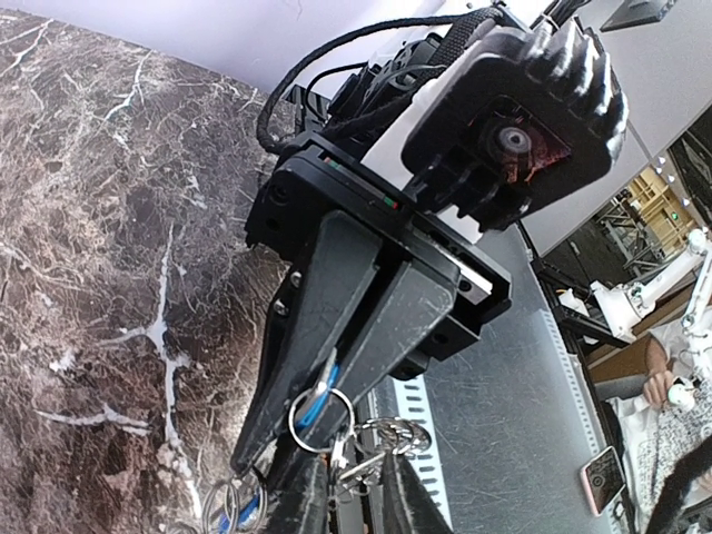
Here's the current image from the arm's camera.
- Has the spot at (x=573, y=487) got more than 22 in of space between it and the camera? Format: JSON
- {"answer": false}
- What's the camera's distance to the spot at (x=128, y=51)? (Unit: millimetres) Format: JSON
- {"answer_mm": 401}
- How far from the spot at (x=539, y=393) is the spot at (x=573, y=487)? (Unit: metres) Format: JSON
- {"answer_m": 0.140}
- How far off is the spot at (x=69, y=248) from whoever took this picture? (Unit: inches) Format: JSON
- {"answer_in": 9.0}
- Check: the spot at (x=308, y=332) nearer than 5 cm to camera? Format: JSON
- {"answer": false}
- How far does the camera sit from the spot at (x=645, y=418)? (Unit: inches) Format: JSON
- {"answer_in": 24.7}
